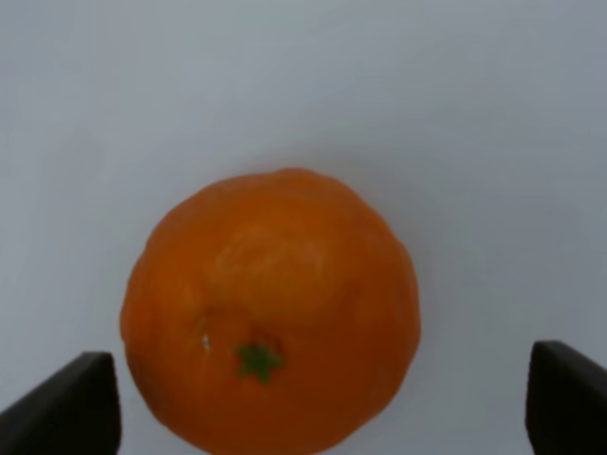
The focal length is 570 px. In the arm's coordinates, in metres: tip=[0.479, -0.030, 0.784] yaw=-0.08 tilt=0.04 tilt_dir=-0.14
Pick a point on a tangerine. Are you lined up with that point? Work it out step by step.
Tangerine: at (270, 317)
Spot straight below the gripper: (324, 378)
Offset right in the image ≈ -0.011 m
Offset up in the image ≈ 0.018 m
Image right, in the arm's axes = (cos(yaw), sin(yaw)) = (cos(-0.08), sin(-0.08)) = (0.997, -0.080)
Image up, in the arm's axes = (-sin(yaw), cos(yaw)) = (0.080, 0.997)
Move = offset right · image right + offset up · image up = -0.011 · (0.997, -0.080) + 0.018 · (0.080, 0.997) = (-0.010, 0.019) m
Target = tip + move = (0.479, -0.030) + (-0.010, 0.019) = (0.469, -0.011) m
Distance to move = √((-0.010)² + 0.019²) = 0.021 m
Lined up (within 0.02 m)? 0.021 ≥ 0.02, so no
